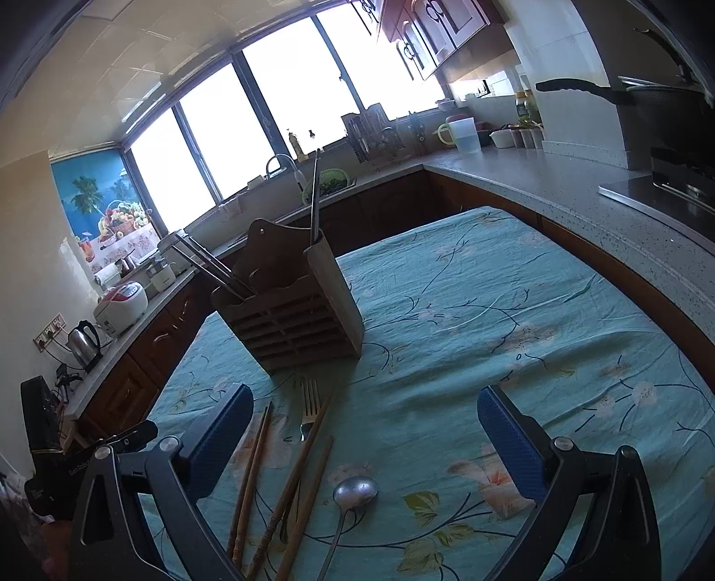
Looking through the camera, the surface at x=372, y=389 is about 26.9 centimetres away.
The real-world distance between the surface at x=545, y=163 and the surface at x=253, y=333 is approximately 75.2 centimetres.
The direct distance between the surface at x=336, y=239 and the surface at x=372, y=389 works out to 118.9 centimetres.
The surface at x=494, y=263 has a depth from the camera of 35.9 centimetres.
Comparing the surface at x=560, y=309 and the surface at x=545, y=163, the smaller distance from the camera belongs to the surface at x=560, y=309.
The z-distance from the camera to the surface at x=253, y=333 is 31.8 centimetres.
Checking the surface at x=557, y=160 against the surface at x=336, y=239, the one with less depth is the surface at x=557, y=160.
